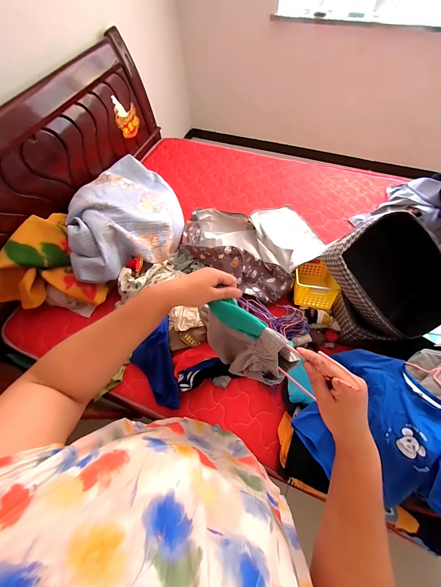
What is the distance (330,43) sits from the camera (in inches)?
70.46

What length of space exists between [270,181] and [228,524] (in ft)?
5.434

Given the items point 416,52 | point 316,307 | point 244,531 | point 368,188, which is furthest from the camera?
point 416,52

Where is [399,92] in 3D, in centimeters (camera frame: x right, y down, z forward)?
(139.2, -157.1, 182.1)

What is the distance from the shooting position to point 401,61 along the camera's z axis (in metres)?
1.704

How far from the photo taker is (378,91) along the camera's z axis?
6.176ft

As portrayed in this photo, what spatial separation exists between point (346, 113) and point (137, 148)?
1.830 meters

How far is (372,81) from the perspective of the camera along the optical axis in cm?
184.3

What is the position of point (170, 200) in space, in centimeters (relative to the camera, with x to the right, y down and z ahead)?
(-29.8, -55.6, 139.5)

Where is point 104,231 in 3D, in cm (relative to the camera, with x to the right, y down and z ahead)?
(-50.8, -27.0, 102.2)

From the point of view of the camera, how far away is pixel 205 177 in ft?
5.269

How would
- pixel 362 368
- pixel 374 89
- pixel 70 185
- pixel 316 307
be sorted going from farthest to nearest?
1. pixel 374 89
2. pixel 70 185
3. pixel 316 307
4. pixel 362 368

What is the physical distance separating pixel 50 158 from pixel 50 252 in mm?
484

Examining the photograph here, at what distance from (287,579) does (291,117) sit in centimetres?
289.6

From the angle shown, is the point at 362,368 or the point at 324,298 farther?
the point at 324,298

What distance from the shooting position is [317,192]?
4.767 ft

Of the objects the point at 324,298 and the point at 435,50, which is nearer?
the point at 324,298

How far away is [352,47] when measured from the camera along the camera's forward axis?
1.766m

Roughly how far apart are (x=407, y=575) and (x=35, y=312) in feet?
6.613

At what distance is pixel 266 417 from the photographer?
916mm

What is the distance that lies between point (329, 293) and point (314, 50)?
84.89 inches

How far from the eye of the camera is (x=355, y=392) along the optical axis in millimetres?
288

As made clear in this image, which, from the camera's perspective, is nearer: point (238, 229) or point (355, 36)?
point (238, 229)
